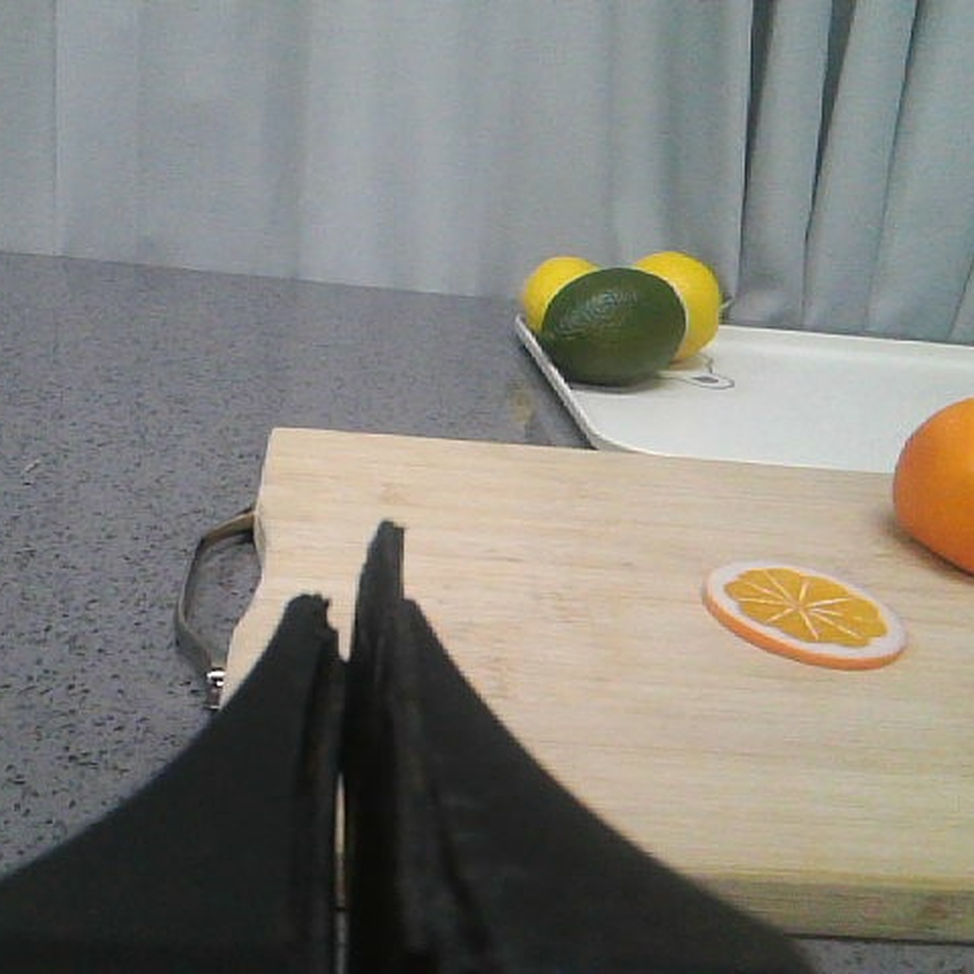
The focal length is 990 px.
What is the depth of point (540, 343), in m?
0.57
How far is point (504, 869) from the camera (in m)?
0.07
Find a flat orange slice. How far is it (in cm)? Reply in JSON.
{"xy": [806, 615], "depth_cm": 30.2}
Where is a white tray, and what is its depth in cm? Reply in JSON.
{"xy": [808, 396], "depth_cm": 58.7}
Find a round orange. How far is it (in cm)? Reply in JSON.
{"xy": [960, 490], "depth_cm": 33.8}
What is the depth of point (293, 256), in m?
0.77
